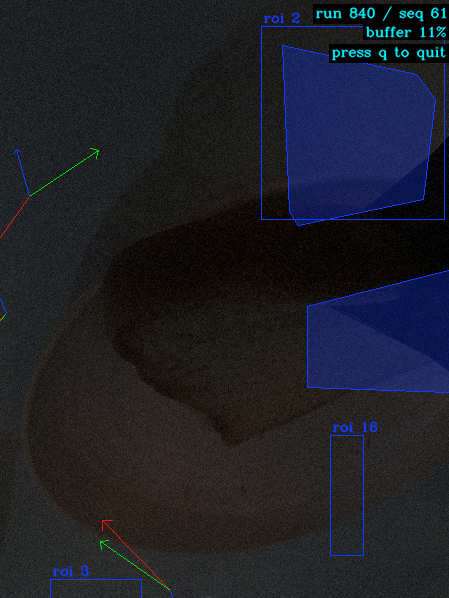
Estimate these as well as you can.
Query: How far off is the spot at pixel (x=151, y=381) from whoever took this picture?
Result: 0.150 m
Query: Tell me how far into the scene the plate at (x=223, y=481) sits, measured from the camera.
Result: 0.237 m
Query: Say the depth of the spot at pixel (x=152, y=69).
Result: 0.129 m
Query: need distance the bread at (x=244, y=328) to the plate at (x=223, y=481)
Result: 0.147 m
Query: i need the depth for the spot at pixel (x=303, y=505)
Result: 0.250 m
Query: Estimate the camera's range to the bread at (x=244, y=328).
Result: 0.123 m
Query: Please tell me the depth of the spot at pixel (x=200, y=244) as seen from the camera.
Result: 0.077 m
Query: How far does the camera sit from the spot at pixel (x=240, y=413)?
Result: 0.192 m
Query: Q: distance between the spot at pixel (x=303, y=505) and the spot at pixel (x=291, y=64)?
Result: 0.227 m
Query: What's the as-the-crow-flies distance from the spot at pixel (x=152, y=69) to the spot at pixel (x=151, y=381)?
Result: 0.098 m
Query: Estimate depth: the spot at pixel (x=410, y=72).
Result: 0.143 m
